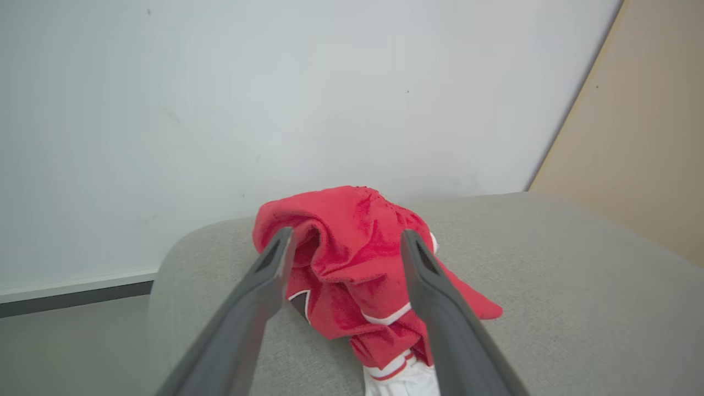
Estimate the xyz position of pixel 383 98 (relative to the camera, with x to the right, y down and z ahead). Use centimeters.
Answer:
(7.8, -29.4, 65.9)

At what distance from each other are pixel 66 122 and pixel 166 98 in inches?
6.48

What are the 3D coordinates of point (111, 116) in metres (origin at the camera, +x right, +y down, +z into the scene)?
(-0.418, -0.177, 0.450)

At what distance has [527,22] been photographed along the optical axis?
0.709 meters

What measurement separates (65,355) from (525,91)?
1.336 m

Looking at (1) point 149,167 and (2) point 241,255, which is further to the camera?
(1) point 149,167

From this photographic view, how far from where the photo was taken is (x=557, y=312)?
292 millimetres

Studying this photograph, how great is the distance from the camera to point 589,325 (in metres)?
0.279

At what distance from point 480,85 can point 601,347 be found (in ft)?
2.424

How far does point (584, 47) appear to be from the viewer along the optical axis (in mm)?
732

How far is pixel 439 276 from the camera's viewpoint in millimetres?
84

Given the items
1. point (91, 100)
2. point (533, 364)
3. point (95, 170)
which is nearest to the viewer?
point (533, 364)

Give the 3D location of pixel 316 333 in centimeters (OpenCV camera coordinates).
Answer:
(-3.2, 10.4, 24.3)

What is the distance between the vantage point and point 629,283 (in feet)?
1.164

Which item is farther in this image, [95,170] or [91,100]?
[95,170]

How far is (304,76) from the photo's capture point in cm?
55.6

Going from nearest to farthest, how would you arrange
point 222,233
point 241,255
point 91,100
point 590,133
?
point 241,255 < point 222,233 < point 91,100 < point 590,133

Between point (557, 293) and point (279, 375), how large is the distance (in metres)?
0.330

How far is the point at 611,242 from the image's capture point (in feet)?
1.497

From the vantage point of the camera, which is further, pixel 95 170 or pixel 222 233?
pixel 95 170

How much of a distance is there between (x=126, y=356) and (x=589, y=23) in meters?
1.387

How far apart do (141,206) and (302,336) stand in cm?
51.7

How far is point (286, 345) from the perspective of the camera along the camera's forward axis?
9.19 inches
